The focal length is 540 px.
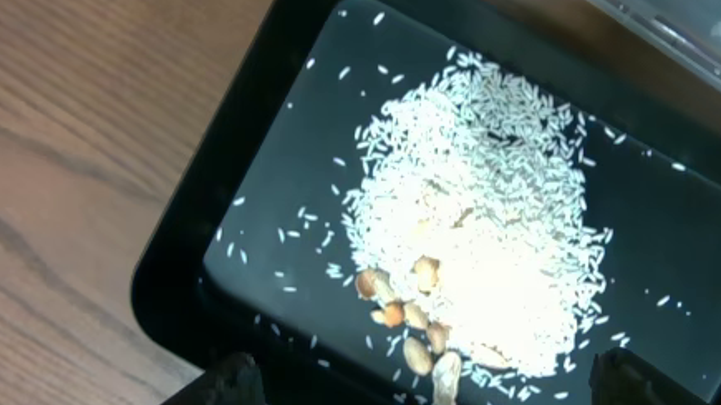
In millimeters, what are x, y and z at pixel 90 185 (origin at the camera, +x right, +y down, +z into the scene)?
(-133, -9, 282)

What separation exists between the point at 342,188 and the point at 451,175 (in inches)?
2.06

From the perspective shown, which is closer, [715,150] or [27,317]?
[715,150]

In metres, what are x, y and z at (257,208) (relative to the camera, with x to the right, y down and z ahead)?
(-0.048, 0.003, 0.267)

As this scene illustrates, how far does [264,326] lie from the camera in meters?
0.27

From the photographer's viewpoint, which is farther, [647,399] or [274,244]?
[274,244]

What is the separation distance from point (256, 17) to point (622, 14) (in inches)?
6.82

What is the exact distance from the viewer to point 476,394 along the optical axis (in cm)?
25.6

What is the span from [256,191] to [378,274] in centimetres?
7.1

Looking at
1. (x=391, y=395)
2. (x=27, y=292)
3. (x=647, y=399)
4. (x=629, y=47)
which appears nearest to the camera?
(x=647, y=399)

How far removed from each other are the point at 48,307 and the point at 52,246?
1.22 inches

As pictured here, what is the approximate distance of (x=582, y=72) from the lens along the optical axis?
0.724 feet

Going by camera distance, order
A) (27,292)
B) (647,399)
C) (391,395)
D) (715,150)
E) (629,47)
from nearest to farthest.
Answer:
(647,399) < (715,150) < (629,47) < (391,395) < (27,292)

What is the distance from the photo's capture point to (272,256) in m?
0.27

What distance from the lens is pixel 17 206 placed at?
288 millimetres

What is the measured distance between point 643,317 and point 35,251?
0.30 meters

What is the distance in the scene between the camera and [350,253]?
0.854 feet

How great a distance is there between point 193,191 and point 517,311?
15.7cm

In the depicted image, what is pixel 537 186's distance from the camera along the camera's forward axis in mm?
245

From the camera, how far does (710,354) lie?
0.24 m

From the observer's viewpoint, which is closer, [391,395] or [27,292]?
[391,395]

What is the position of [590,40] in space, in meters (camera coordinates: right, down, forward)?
(0.108, -0.076, 0.240)

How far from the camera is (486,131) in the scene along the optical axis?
0.25 meters
